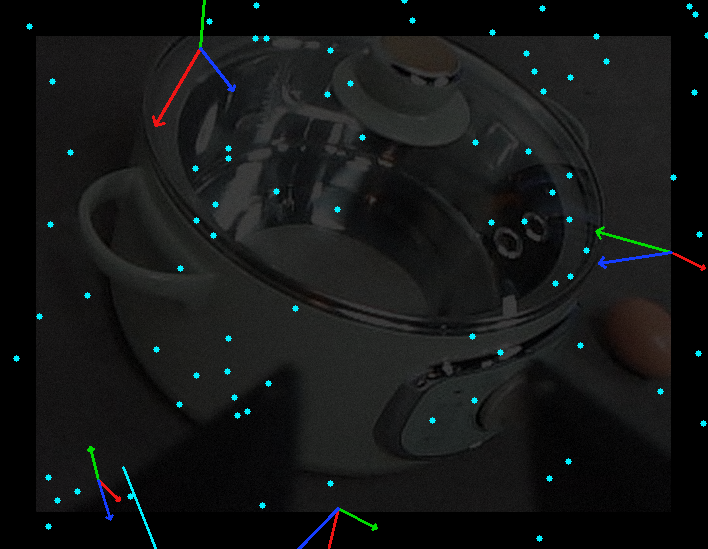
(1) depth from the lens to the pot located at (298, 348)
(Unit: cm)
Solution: ~37.0cm.
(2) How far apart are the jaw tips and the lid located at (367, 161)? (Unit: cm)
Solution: ~41.4cm.
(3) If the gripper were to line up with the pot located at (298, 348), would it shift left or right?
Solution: Left.
